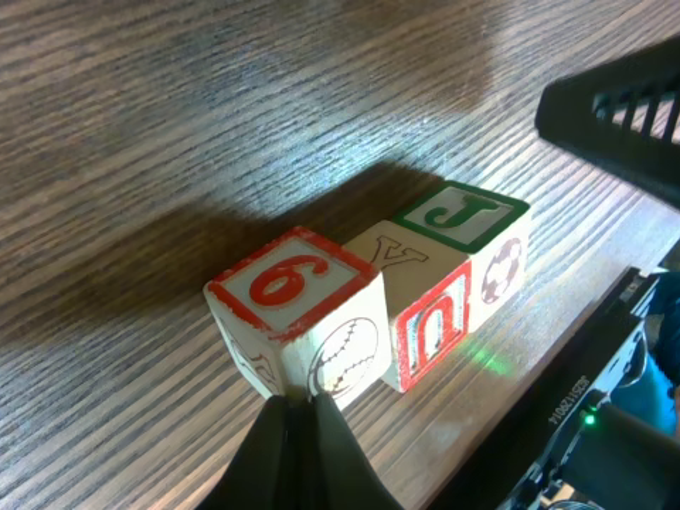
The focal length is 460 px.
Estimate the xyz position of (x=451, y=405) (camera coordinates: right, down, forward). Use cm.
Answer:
(5.5, 7.6, 23.6)

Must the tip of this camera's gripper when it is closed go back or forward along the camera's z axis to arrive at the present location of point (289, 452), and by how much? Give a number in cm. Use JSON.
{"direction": "back", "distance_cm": 1.9}

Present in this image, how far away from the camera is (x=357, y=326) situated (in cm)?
9.6

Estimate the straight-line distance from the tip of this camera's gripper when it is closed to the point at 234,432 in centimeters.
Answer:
4.3

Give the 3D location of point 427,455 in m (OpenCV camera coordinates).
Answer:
(0.044, 0.103, 0.239)

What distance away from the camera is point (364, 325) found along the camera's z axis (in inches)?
3.83

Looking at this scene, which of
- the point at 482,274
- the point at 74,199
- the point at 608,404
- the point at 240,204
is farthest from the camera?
the point at 608,404

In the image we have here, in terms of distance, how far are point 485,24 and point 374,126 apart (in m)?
0.05

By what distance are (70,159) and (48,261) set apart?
1.9cm

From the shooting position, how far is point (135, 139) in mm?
80

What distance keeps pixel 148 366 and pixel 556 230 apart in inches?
8.18

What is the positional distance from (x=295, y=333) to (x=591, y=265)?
0.28 meters

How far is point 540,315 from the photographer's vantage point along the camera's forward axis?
0.28m

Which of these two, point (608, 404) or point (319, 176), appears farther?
point (608, 404)

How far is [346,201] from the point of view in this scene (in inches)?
4.89

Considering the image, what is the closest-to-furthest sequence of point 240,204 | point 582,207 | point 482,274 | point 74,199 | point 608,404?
1. point 74,199
2. point 240,204
3. point 482,274
4. point 582,207
5. point 608,404

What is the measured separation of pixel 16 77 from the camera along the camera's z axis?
6.4 cm

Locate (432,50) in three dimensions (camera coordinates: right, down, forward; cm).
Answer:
(2.5, -5.5, 12.5)

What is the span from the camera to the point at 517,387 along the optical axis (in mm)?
303

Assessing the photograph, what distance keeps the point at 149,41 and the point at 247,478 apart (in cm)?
7.1

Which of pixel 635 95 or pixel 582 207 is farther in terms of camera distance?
pixel 582 207

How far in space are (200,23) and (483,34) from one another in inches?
3.58

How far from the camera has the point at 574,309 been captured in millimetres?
322

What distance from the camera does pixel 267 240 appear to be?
110 mm

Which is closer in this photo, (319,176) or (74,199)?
(74,199)

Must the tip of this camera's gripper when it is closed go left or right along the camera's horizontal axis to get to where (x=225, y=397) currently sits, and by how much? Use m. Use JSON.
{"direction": "left", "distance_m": 0.022}

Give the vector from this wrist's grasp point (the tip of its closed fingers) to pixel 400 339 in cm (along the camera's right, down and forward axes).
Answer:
(2.3, -1.4, 1.6)
